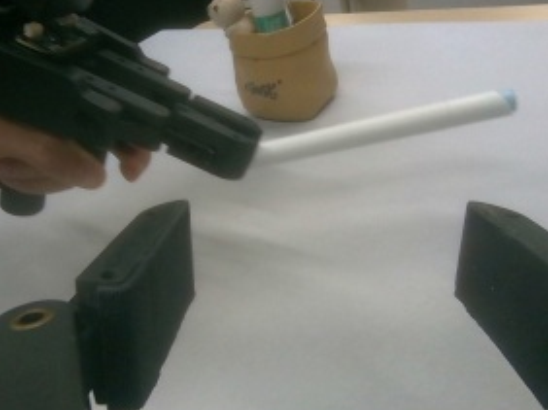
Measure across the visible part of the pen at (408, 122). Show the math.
Actual span ≈ 12.3 cm
Edge pixels: (255, 155), (515, 100)
Span in pixels = √((515 - 255)² + (155 - 100)²) = 266 px
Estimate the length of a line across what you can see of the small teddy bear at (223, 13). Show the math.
Actual span ≈ 2.6 cm
Edge pixels: (210, 18), (243, 7)
Span in pixels = √((243 - 210)² + (18 - 7)²) = 35 px
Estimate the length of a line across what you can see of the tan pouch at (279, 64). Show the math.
Actual span ≈ 7.6 cm
Edge pixels: (236, 74), (329, 54)
Span in pixels = √((329 - 236)² + (74 - 54)²) = 95 px
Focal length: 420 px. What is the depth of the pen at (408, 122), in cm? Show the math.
Distance = focal length · actual span / span in pixels = 420 · 12.3 / 266 = 19.4 cm
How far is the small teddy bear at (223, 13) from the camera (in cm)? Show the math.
Distance = focal length · actual span / span in pixels = 420 · 2.6 / 35 = 31.2 cm
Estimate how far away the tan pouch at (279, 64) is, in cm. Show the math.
Distance = focal length · actual span / span in pixels = 420 · 7.6 / 95 = 33.6 cm
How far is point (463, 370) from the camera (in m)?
0.166
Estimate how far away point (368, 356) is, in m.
0.181
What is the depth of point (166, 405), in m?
0.186
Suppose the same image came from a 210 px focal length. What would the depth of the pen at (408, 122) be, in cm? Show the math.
Distance = focal length · actual span / span in pixels = 210 · 12.3 / 266 = 9.7 cm
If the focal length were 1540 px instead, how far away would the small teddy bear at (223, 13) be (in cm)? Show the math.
Distance = focal length · actual span / span in pixels = 1540 · 2.6 / 35 = 114.4 cm
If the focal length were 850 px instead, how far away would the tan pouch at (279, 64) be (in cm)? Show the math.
Distance = focal length · actual span / span in pixels = 850 · 7.6 / 95 = 68.0 cm
